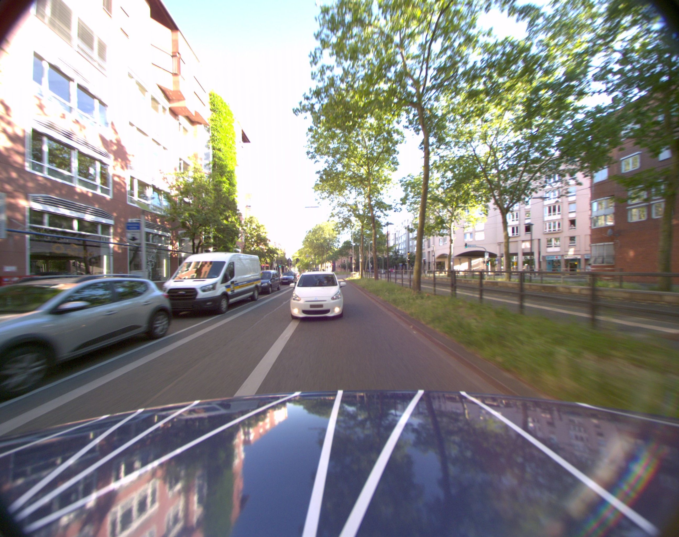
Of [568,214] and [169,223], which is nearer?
[169,223]

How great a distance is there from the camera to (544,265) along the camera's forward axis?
136 ft

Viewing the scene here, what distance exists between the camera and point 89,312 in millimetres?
4447

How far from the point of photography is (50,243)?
1216 cm

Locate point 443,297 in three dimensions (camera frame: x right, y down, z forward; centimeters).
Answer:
(420, 107, 973)

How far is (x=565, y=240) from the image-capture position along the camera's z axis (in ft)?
129

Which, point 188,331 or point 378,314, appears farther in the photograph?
point 378,314

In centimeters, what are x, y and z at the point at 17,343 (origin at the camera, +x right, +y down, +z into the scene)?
(-424, 95, 313)

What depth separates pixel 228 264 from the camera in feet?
31.2

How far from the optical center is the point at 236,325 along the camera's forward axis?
24.8 feet

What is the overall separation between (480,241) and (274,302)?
5102cm

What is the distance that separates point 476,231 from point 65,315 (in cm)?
5881

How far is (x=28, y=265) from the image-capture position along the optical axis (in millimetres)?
10329

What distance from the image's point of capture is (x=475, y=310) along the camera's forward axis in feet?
20.5

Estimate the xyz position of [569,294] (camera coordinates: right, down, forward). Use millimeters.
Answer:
(12257, 1250, 12753)

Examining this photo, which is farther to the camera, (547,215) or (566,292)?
(547,215)

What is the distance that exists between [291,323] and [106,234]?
14677mm

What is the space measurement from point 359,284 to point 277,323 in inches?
526

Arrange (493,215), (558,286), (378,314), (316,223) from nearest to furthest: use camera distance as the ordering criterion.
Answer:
(378,314)
(558,286)
(493,215)
(316,223)

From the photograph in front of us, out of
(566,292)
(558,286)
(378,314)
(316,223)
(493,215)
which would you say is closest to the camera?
(378,314)

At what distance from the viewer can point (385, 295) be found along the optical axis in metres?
12.0

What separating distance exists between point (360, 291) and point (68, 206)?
16.1 metres

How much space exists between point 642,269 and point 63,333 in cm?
3793
